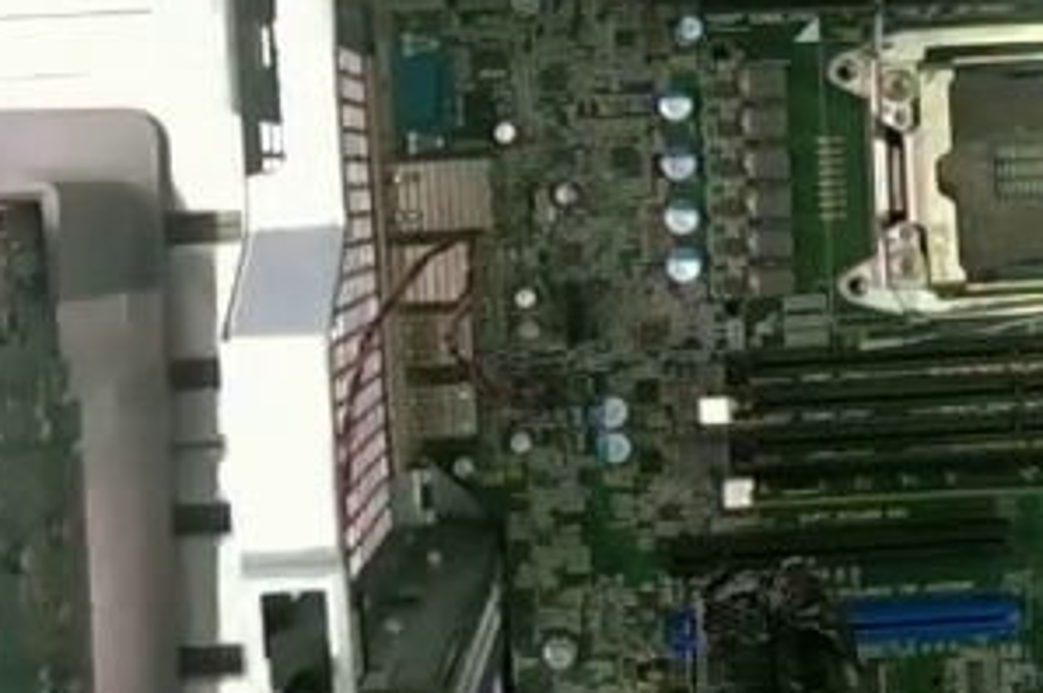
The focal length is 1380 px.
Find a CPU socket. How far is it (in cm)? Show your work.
Location: (1030, 141)
Edges: (1023, 27), (1035, 307)
Size in pixels = √((1035 - 1023)² + (307 - 27)²) = 280 px
Actual size ≈ 7.3 cm
Distance from the camera = focal length · actual size / size in pixels = 1380 · 7.3 / 280 = 36.0 cm
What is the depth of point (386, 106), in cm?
33.6
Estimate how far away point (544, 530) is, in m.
0.36
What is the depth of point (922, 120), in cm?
35.5
